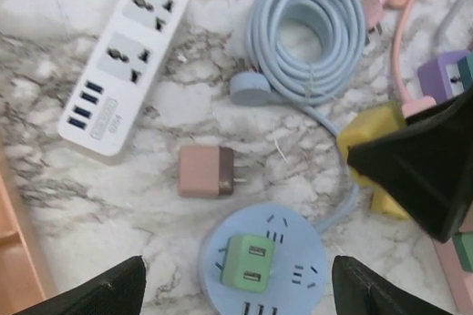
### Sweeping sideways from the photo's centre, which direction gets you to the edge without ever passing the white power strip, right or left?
right

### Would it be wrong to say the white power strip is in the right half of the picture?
yes

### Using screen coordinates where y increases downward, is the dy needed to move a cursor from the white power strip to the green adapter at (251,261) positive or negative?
positive

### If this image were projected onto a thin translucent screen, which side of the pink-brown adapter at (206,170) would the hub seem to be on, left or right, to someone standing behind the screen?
left

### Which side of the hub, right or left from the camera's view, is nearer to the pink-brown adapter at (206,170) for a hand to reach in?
left

